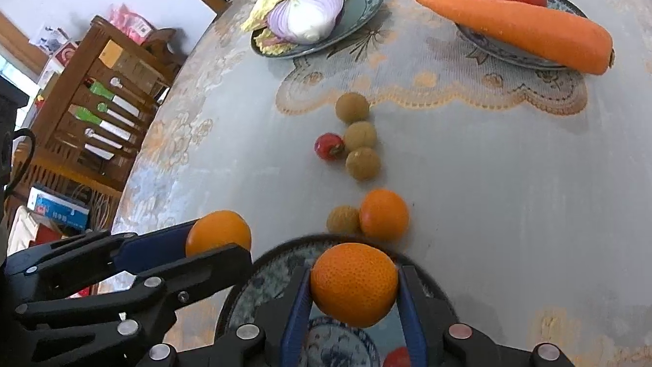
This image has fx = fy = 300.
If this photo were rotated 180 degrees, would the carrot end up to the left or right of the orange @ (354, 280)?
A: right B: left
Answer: B
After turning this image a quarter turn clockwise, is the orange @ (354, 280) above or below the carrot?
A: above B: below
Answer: A
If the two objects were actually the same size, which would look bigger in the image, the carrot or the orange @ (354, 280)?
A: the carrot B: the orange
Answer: B
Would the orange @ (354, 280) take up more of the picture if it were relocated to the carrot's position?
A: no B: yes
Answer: A
